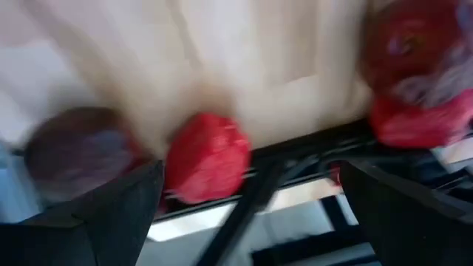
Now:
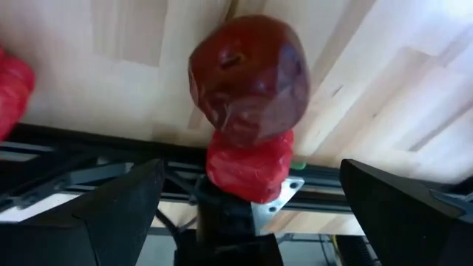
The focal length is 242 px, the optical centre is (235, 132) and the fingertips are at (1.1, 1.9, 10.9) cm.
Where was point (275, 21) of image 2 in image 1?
out of view
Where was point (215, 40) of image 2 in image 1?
[381, 31]
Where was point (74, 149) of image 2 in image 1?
[270, 162]
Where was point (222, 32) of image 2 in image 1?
[388, 22]
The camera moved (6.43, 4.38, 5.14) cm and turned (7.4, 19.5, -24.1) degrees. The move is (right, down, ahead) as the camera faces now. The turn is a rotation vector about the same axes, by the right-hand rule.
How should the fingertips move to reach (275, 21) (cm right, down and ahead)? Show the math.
Match in image 1: out of view, so can't triangulate
Depth ≈ 13.2 cm
Right of the camera = (x − centre x) × depth ÷ focal length = (275 − 235) × 13.2 ÷ 242 = 2.2 cm
Down from the camera = (y − centre y) × depth ÷ focal length = (21 − 132) × 13.2 ÷ 242 = -6.1 cm
Offset = (right, down, depth) − fingertips = (2.2, -6.1, 13.2) − (1.1, 1.9, 10.9) = (1.1, -8.0, 2.3) cm
Between the fingers? no
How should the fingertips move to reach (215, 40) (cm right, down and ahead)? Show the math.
Match in image 1: (381, 31)
Lens distortion: small
With the camera's turn undone = (381, 31) rotated by (-7.4, -19.5, 24.1) degrees = (301, 118)
Shift in x = 301 − 215 = 86 px
Pixels from centre = 301 − 235 = 66 px
Depth = (focal length × move right − pixels from centre × move ahead) ÷ shift = (242 × 6.43 − 66 × 5.14) ÷ 86 = (1556.06 − 339.24) ÷ 86 = 1216.82 ÷ 86 = 14.1 cm
Right of the camera = (x − centre x) × depth ÷ focal length = (215 − 235) × 14.1 ÷ 242 = -1.2 cm
Down from the camera = (y − centre y) × depth ÷ focal length = (40 − 132) × 14.1 ÷ 242 = -5.4 cm
Offset = (right, down, depth) − fingertips = (-1.2, -5.4, 14.1) − (1.1, 1.9, 10.9) = (-2.3, -7.3, 3.2) cm
Between the fingers? no
